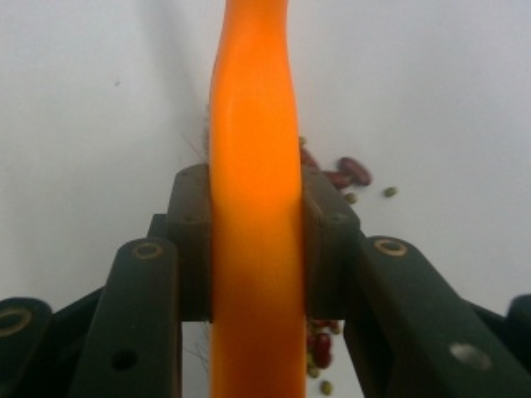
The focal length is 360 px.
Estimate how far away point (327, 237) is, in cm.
7.6
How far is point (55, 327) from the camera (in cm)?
6.3
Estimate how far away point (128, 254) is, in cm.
7.3
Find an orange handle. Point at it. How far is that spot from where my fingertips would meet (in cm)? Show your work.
Where the fingertips would meet: at (248, 226), depth ≈ 11.2 cm
Orange handle: at (258, 339), depth ≈ 8.1 cm
Ahead = object depth − fingertip depth = 8.1 − 11.2 = -3.1 cm
Right of the fingertips ≈ 0.0 cm
Down from the fingertips ≈ 2.3 cm
Distance = √(ahead² + right² + down²) = √((-3.1)² + 0.0² + 2.3²) = 3.9 cm
